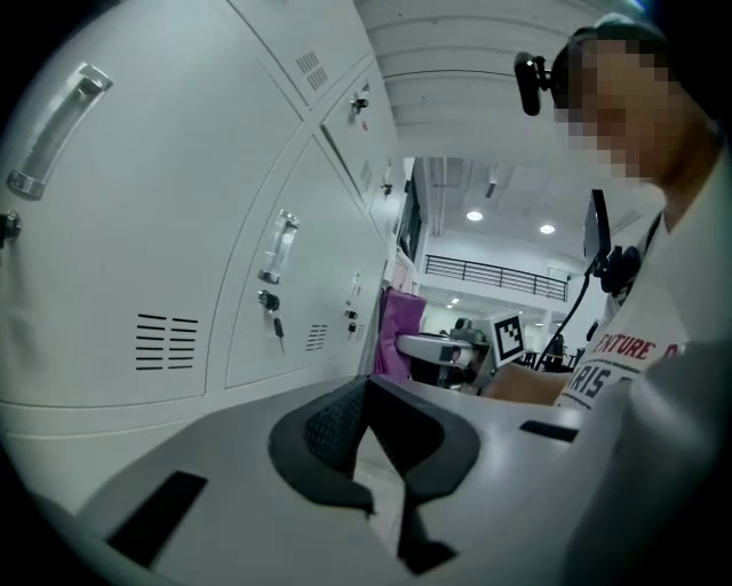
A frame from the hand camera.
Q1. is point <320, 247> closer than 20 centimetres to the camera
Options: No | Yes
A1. No

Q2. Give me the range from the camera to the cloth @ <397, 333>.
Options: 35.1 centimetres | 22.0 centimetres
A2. 22.0 centimetres

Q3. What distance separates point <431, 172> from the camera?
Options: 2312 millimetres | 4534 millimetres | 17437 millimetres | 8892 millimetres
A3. 4534 millimetres

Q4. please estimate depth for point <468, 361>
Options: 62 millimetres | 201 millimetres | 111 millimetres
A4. 201 millimetres

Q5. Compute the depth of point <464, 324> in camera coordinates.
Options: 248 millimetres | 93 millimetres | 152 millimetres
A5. 248 millimetres

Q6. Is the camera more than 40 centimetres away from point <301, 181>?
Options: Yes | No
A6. No

